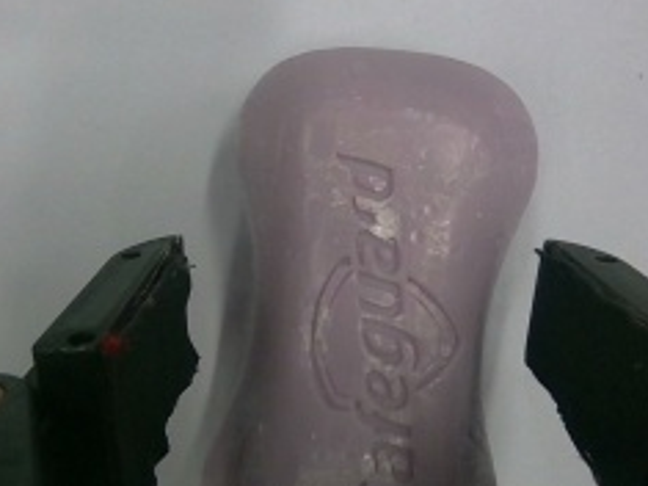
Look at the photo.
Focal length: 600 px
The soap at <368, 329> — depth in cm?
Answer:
9.0 centimeters.
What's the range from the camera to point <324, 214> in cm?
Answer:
9.1 centimeters.
